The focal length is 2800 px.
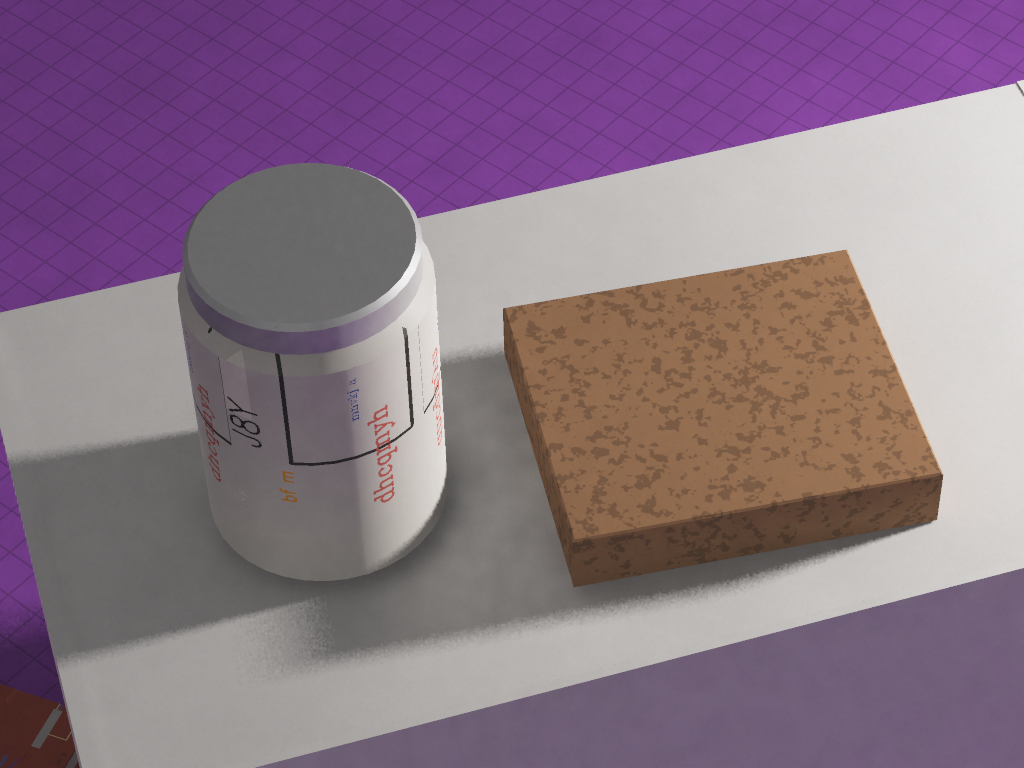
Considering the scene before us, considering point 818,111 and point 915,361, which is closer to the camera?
point 915,361

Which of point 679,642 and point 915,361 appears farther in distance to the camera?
point 915,361

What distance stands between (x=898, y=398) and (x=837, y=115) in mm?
889

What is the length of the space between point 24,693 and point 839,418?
685 mm

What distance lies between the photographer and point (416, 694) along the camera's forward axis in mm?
994

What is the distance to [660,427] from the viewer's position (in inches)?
40.96

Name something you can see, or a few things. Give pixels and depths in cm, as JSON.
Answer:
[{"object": "jar", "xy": [315, 370], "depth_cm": 94.1}]

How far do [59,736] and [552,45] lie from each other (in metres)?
0.662

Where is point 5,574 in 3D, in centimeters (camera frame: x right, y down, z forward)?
(-30.0, 11.3, 165.6)

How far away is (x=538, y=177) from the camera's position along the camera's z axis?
1.877 meters

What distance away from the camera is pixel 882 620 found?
3.359ft

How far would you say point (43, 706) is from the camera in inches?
61.80

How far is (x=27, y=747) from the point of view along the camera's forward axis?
1551mm

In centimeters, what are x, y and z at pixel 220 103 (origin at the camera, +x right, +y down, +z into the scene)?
(-20.2, -19.4, 193.5)

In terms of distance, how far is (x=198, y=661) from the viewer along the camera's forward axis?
1.006 m

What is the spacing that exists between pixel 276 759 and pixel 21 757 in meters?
0.606

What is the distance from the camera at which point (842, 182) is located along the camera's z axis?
1.167 meters

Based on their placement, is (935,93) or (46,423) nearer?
(46,423)
